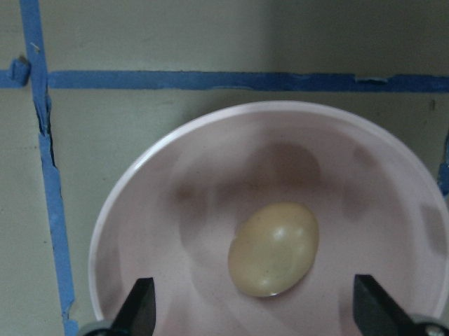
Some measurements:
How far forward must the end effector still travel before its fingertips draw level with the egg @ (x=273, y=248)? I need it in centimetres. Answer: 0.7 cm
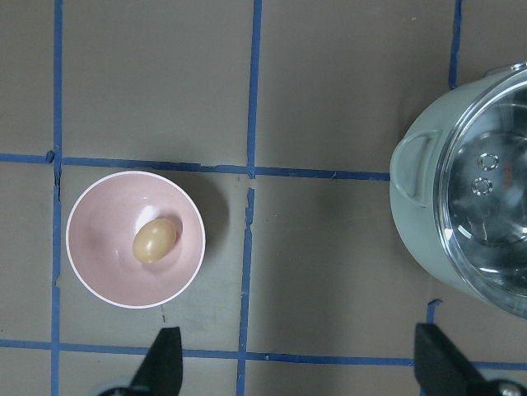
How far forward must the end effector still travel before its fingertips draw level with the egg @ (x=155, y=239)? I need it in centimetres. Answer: 28.1 cm
